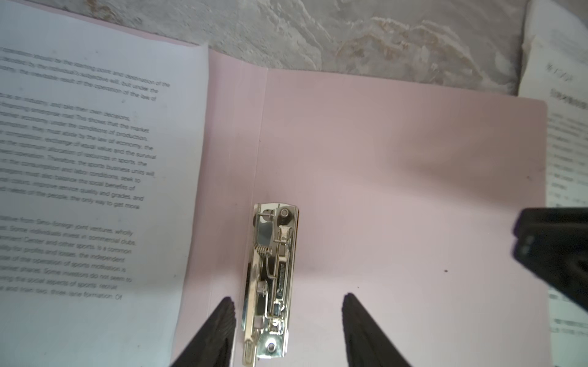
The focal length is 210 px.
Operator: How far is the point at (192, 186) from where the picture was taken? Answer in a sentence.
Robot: The photo places the point at (192, 186) at a depth of 15 cm.
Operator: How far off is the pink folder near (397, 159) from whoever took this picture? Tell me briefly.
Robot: The depth of the pink folder near (397, 159) is 17 cm.
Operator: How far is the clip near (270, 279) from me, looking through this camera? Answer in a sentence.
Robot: The clip near (270, 279) lies at roughly 14 cm from the camera.
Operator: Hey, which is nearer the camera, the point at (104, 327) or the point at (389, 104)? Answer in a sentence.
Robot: Between the point at (104, 327) and the point at (389, 104), the one more in the foreground is the point at (104, 327).
